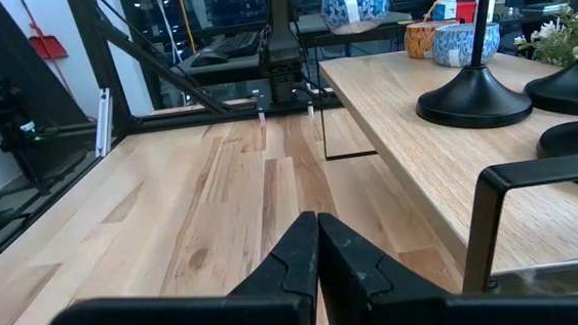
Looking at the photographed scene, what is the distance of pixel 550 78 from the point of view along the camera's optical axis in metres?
0.225

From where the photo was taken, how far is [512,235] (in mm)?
114

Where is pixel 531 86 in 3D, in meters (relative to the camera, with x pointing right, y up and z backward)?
(0.167, 0.052, -0.227)

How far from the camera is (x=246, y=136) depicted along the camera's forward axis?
25.63 inches

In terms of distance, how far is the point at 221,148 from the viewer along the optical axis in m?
0.613

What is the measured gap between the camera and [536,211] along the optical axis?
0.124 metres

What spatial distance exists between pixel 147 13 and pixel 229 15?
847 millimetres

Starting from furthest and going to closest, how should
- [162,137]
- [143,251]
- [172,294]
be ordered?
[162,137]
[143,251]
[172,294]

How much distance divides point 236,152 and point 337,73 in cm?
26.4

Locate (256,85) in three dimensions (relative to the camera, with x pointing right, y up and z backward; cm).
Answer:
(-11.0, 25.8, -112.4)

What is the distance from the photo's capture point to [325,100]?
75.7 centimetres

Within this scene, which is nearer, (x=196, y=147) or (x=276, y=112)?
(x=196, y=147)

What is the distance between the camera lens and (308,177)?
0.472 metres

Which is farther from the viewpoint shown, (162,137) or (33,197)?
(162,137)

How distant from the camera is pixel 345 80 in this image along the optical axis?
1.152 ft

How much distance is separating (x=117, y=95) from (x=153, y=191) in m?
0.339

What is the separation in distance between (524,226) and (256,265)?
0.821 feet

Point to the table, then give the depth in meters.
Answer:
(212, 188), 0.481 meters
